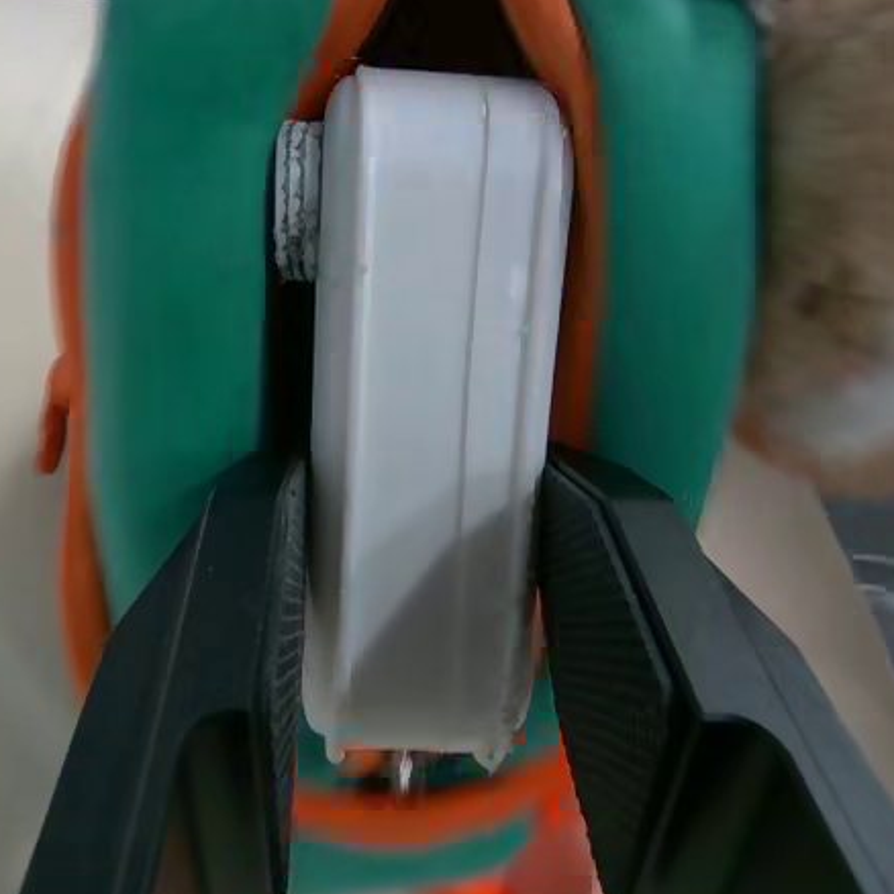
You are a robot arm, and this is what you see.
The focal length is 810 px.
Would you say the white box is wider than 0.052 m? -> no
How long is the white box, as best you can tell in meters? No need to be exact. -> 0.07 m
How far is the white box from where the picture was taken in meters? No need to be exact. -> 0.08 m
